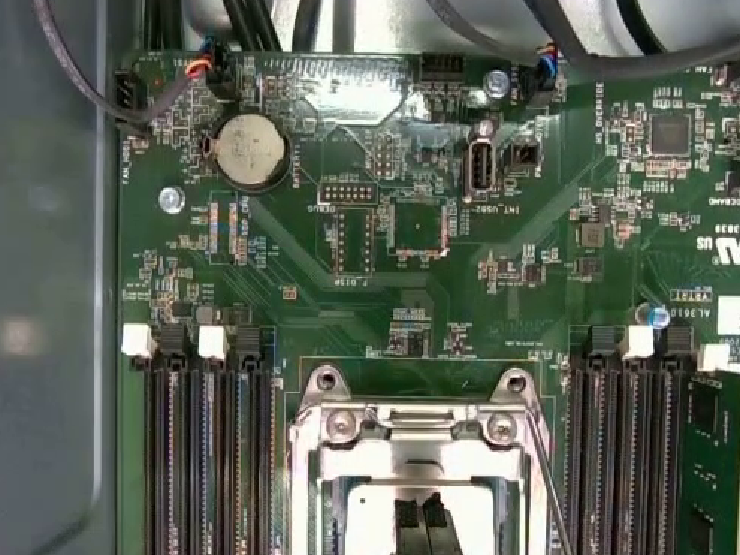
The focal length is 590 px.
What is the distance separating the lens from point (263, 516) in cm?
17.0

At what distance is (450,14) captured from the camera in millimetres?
137

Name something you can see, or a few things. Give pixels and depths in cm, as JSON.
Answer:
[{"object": "green memory stick", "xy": [713, 488], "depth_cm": 14.8}, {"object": "cpu cover", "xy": [420, 427], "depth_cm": 16.6}]

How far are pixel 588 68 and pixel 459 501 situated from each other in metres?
0.123

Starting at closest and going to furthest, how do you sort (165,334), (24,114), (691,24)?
1. (24,114)
2. (165,334)
3. (691,24)

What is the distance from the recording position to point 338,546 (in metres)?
0.168

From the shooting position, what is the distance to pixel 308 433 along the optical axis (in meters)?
0.170

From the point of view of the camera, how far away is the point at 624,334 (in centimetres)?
15.9

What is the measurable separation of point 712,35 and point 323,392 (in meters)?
0.165

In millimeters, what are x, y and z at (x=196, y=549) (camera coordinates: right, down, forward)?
(-51, 80, 170)

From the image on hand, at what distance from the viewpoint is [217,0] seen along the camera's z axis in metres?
0.194

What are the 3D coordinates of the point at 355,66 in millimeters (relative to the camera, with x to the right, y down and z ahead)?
(-4, -61, 177)

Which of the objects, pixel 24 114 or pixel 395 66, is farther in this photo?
pixel 395 66

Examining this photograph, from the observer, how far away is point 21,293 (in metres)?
0.134

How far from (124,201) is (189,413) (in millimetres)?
65

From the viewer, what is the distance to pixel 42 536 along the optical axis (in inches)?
5.53

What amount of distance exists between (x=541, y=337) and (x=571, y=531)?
58 millimetres

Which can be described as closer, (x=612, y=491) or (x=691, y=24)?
(x=612, y=491)
